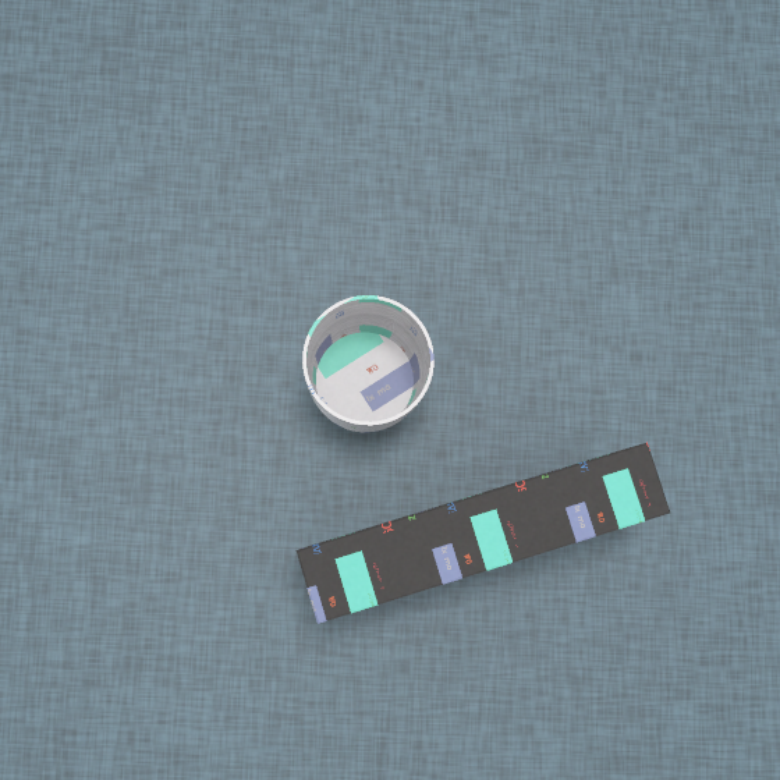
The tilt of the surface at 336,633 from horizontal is 0 degrees.
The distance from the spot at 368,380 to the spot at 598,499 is 133 millimeters.
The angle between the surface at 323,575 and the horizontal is 0 degrees.
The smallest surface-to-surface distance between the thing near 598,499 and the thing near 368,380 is 40 millimeters.
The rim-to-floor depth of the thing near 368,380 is 65 millimeters.
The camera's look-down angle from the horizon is 82 degrees.
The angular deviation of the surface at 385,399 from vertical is 90 degrees.
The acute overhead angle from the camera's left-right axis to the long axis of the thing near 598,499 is 17 degrees.
